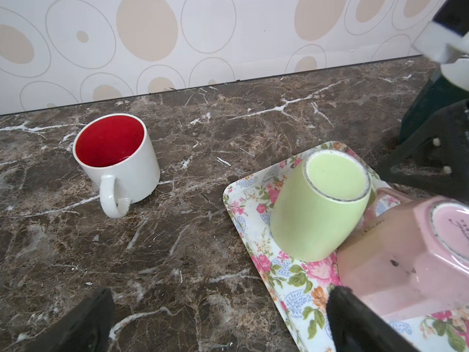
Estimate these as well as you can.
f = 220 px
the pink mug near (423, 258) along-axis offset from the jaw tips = 51 mm.
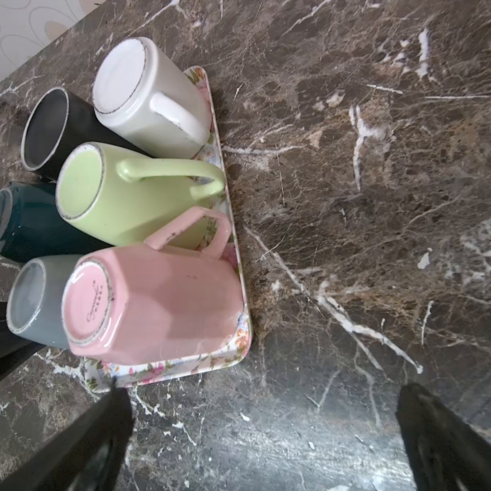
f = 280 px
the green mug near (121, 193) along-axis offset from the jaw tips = 128 mm.
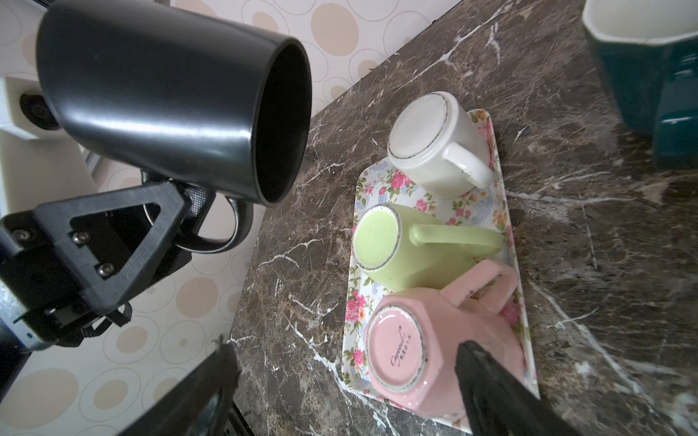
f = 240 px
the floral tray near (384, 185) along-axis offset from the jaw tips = 299 mm.
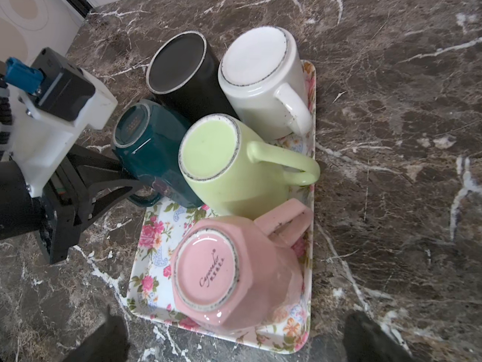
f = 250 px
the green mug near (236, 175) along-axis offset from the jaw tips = 115 mm.
